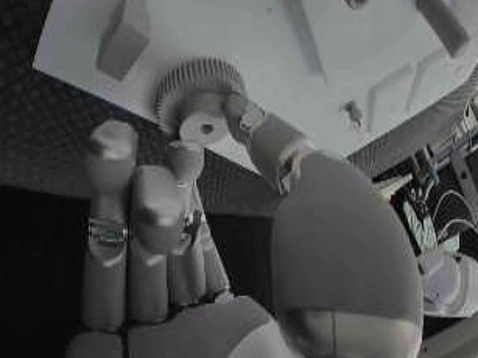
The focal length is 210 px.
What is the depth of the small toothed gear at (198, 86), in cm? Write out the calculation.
Actual size ≈ 4.9 cm
Opposite edges: (156, 111), (232, 67)
Size in the image = √((232 − 156)² + (111 − 67)²) = 88 px
Depth = focal length × actual size ÷ size in the image = 210 × 4.9 ÷ 88 = 11.7 cm
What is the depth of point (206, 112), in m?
0.116
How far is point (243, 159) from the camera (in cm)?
23.1
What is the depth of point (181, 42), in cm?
9.8
